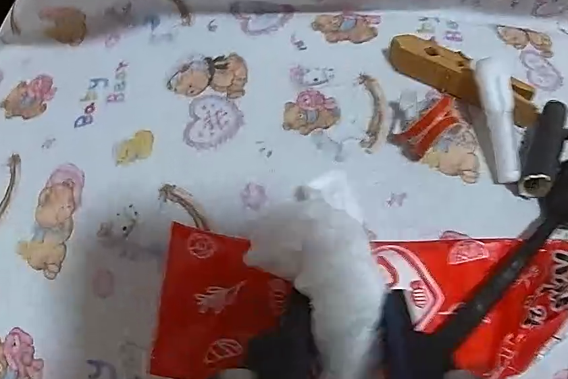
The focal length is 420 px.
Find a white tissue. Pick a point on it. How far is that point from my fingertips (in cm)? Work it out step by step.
Where the fingertips would meet: at (341, 301), depth ≈ 13.1 cm
White tissue: at (313, 241), depth ≈ 11.4 cm
Ahead = object depth - fingertip depth = 11.4 - 13.1 = -1.7 cm
Right of the fingertips ≈ -0.8 cm
Down from the fingertips ≈ -2.1 cm
Total distance = √(ahead² + right² + down²) = √((-1.7)² + (-0.8)² + (-2.1)²) = 2.8 cm
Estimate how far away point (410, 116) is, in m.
0.17
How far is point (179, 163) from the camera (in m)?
0.15
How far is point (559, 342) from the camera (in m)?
0.13
